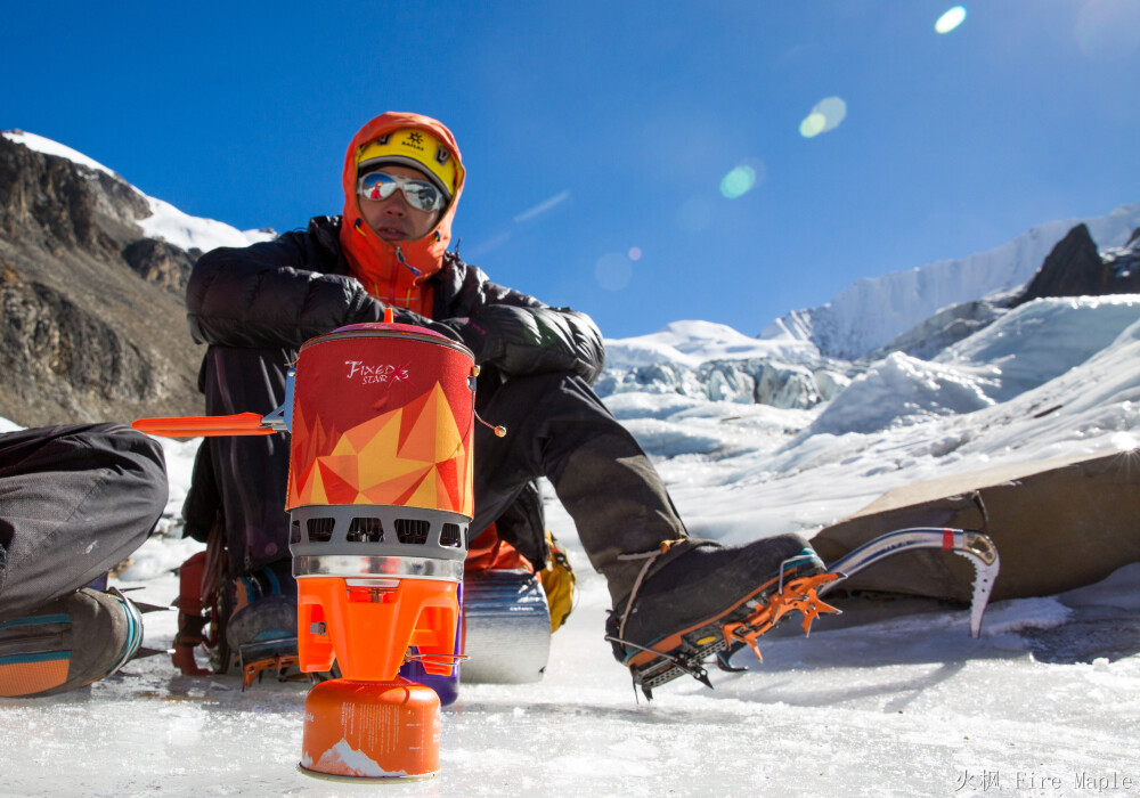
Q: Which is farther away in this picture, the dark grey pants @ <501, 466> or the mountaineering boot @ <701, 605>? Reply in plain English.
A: The dark grey pants, it's more distant.
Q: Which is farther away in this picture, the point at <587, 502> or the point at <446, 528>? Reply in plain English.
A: The point at <587, 502>, it's more distant.
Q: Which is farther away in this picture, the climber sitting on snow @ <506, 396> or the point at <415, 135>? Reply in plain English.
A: The point at <415, 135>, it's more distant.
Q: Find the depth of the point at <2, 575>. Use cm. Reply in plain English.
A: I'd say 95 centimetres.
